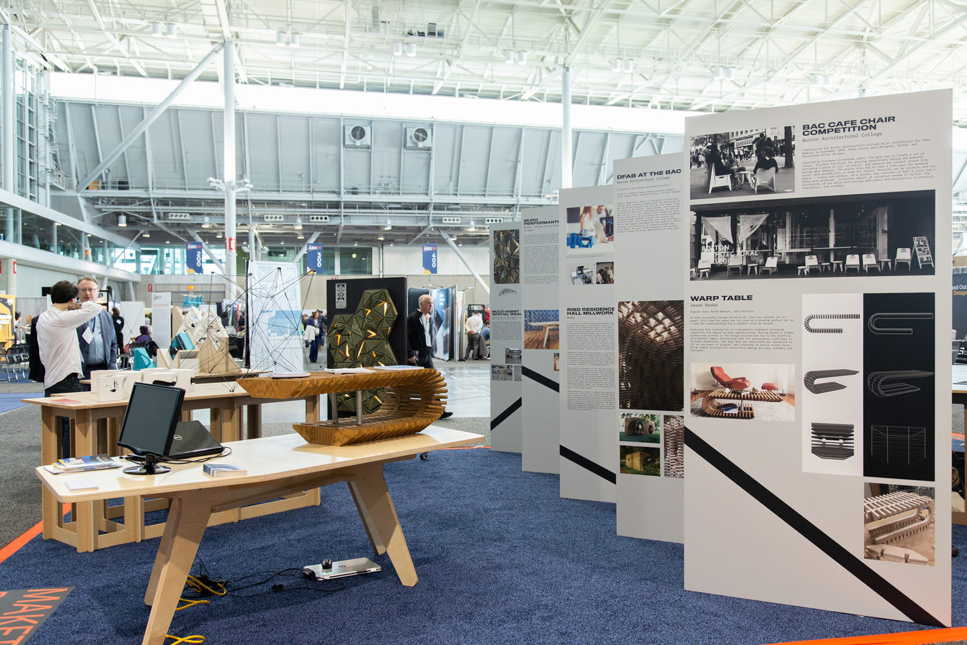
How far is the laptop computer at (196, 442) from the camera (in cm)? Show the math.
Edge pixels: (168, 455), (223, 447)
True size ~ 23.2 cm
Size in pixels = sqrt((223 - 168)**2 + (455 - 447)**2) = 56 px
Focal length ~ 620 px
Distance = focal length * true size / size in pixels = 620 * 23.2 / 56 = 256.9 cm
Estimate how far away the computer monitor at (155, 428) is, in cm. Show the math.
Edge pixels: (158, 384), (140, 475)
True size ~ 34.4 cm
Size in pixels = sqrt((158 - 140)**2 + (475 - 384)**2) = 93 px
Distance = focal length * true size / size in pixels = 620 * 34.4 / 93 = 229.3 cm
